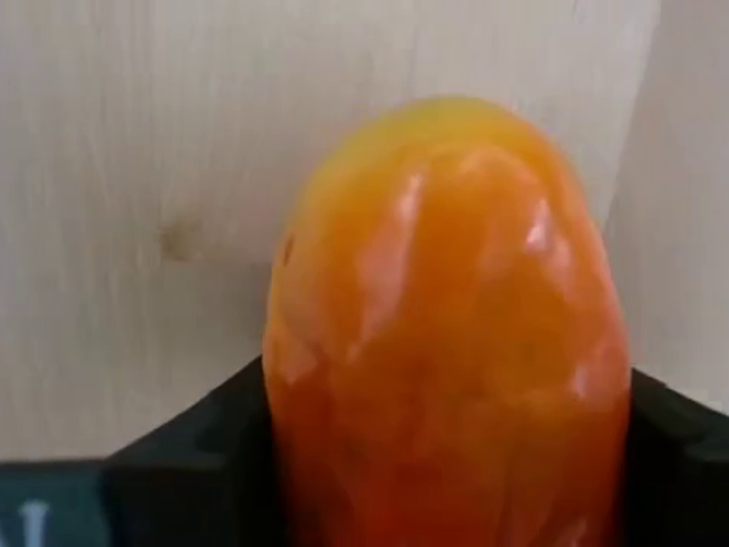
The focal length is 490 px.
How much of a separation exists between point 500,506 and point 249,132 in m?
0.07

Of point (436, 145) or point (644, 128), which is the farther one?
point (644, 128)

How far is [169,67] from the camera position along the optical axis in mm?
82

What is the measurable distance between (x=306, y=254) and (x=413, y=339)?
0.02m

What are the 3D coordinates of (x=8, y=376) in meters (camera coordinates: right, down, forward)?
(-0.069, 0.020, 0.095)

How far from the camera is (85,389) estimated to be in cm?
9.7

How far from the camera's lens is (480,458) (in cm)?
6.7

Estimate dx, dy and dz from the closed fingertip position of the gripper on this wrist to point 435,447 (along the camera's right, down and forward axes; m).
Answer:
(-0.002, 0.005, -0.042)

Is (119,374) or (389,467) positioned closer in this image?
(389,467)

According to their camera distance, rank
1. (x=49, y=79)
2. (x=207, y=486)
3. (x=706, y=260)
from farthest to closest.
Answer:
1. (x=706, y=260)
2. (x=49, y=79)
3. (x=207, y=486)

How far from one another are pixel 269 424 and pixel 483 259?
0.130 ft

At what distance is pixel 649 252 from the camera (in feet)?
0.34

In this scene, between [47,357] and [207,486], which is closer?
[207,486]

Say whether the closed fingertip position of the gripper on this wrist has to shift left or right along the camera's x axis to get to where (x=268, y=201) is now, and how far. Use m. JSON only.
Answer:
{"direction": "left", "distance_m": 0.029}

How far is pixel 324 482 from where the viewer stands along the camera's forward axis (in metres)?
0.07

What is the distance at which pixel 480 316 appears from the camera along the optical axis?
0.07 metres

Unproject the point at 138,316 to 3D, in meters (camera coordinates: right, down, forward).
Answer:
(-0.043, 0.008, 0.094)

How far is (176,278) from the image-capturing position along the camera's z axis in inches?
3.65

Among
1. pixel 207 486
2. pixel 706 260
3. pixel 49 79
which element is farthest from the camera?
pixel 706 260

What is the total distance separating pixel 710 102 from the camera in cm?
9.5

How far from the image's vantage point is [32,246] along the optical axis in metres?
0.09

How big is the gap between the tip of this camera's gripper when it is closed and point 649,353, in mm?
54

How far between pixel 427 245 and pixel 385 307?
0.034 ft

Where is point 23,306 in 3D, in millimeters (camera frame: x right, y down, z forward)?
(-63, 6, 91)

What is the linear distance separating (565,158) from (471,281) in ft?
0.14
